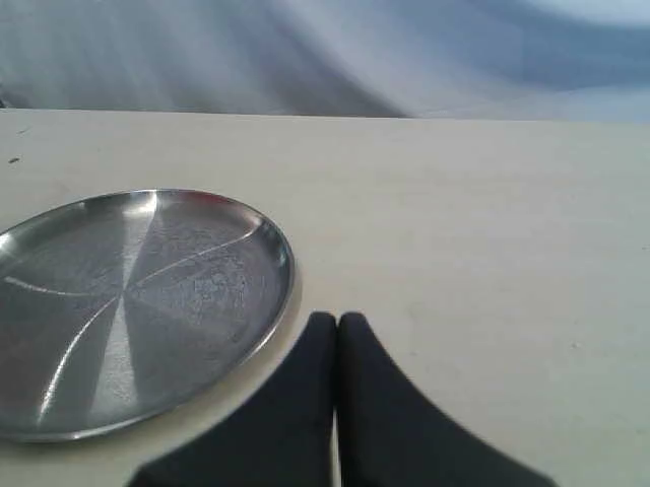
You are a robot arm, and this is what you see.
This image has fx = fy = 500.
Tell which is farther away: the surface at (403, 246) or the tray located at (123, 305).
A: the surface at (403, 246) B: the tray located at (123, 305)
A
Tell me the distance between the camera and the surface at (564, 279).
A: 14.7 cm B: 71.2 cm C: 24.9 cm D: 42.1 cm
D
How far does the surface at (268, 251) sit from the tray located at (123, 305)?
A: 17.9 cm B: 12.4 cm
B
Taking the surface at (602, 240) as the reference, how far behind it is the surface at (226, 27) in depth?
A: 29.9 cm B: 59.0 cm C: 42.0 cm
B
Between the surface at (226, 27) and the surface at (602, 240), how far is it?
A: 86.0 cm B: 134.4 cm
A
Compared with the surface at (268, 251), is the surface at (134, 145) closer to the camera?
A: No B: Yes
A
